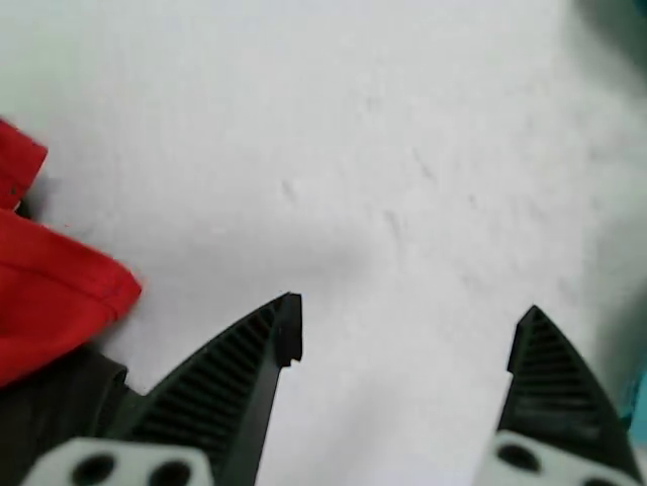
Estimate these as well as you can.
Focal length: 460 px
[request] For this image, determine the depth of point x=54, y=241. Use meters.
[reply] 0.174 meters.
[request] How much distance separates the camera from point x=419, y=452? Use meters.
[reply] 0.183 meters.
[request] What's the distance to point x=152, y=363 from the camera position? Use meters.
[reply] 0.198 meters.
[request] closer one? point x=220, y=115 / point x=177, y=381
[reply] Point x=177, y=381.
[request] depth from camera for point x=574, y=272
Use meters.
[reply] 0.177 meters.
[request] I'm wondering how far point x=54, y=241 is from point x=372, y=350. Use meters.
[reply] 0.130 meters.
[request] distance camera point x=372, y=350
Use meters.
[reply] 0.186 meters.
